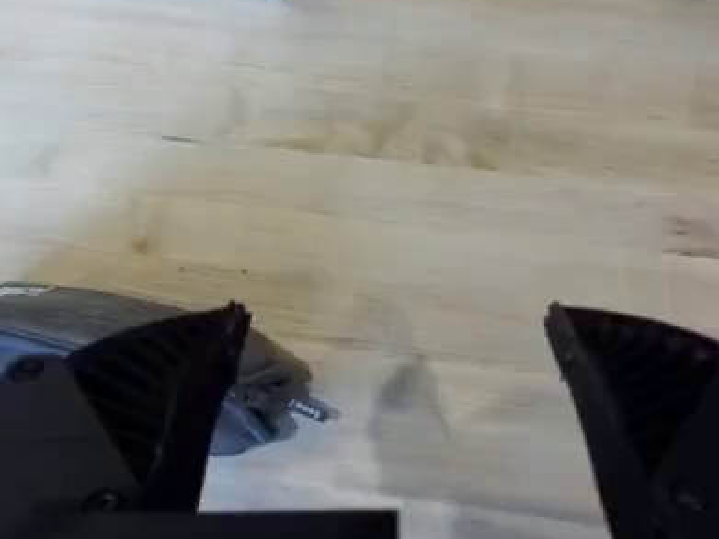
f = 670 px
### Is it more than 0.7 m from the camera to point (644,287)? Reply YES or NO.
NO

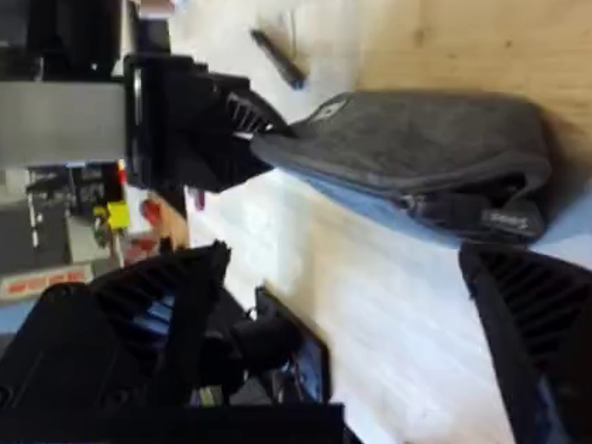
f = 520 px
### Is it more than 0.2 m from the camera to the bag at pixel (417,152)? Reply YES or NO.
YES

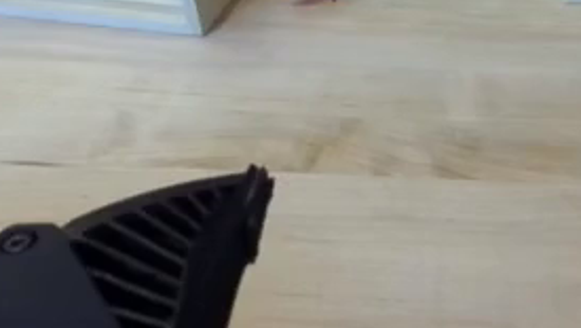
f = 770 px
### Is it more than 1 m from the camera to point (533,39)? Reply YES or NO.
NO

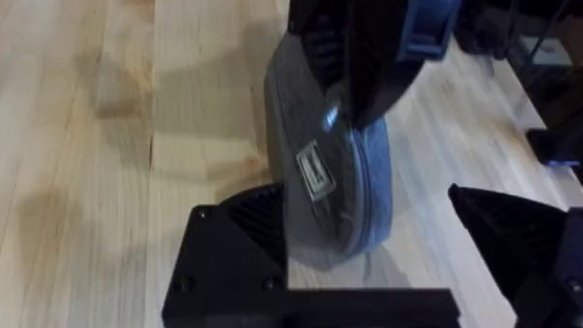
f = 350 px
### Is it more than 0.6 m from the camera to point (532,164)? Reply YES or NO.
NO

